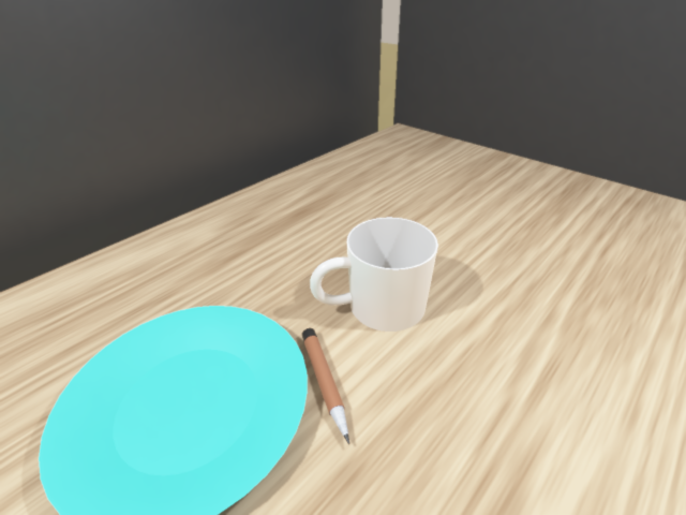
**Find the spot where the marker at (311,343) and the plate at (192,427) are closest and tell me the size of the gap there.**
about 1.1 cm

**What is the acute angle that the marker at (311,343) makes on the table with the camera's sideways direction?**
about 71°

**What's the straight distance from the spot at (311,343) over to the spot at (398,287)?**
about 9.0 cm

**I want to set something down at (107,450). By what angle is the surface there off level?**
about 23°

